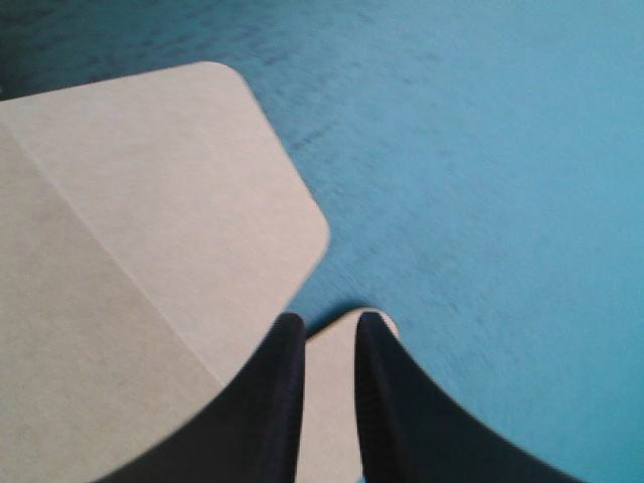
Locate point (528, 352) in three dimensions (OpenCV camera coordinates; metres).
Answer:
(0.137, 0.089, 0.331)

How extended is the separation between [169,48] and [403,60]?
0.130m

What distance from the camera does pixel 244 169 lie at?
26.9cm

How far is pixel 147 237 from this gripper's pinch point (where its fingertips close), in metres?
0.157

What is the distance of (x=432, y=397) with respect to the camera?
0.082 m

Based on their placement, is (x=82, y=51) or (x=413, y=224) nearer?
(x=82, y=51)

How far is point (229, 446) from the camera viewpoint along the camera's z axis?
0.068 meters

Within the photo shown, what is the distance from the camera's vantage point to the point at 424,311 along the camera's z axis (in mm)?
309

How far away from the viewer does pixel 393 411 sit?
7.8 cm

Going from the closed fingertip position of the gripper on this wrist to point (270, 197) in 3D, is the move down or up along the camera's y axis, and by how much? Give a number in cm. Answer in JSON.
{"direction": "up", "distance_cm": 4.3}

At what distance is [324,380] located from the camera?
29.3 cm

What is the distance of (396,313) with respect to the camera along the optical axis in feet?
0.997

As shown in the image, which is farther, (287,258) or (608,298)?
(608,298)

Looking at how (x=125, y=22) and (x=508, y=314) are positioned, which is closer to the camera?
(x=125, y=22)

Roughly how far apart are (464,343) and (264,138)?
18.0 cm

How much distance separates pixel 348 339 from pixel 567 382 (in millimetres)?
163

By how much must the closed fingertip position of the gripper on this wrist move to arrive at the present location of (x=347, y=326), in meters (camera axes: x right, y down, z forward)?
(0.014, 0.032, 0.171)

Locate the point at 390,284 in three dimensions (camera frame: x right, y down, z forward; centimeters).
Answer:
(4.2, 4.0, 30.1)

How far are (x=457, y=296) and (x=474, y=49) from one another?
15.2 cm

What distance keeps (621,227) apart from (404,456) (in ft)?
1.119

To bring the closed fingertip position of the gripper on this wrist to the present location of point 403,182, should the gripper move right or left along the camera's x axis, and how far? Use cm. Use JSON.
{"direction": "right", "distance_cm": 4.8}

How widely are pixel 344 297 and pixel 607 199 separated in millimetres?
194

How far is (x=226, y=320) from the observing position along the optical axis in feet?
0.869

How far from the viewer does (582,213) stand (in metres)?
0.334

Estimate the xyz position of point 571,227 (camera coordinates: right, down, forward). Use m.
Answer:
(0.166, 0.006, 0.333)
